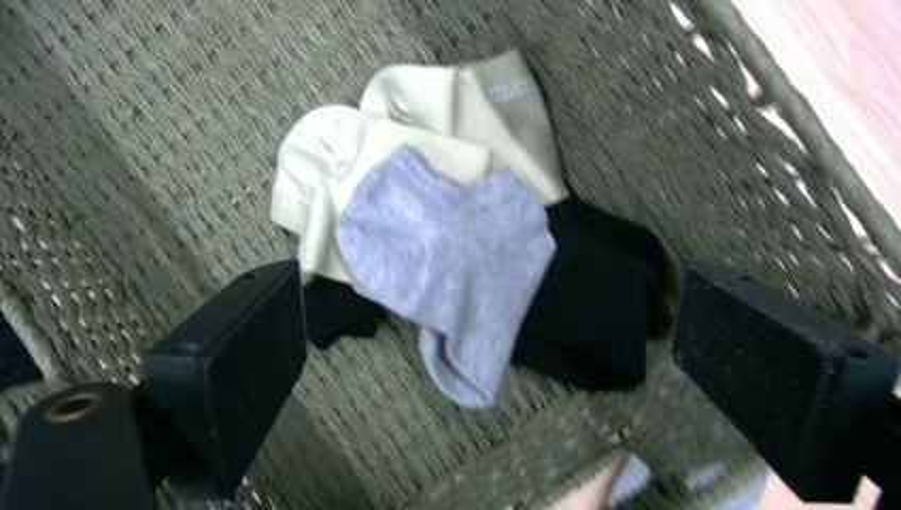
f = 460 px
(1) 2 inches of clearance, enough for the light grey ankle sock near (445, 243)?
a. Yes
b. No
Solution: b.
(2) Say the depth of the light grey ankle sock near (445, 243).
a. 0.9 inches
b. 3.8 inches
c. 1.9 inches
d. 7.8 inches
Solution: d.
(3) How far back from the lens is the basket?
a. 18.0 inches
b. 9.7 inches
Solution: b.
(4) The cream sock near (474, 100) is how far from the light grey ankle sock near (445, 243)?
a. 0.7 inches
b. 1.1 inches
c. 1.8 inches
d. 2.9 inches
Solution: d.
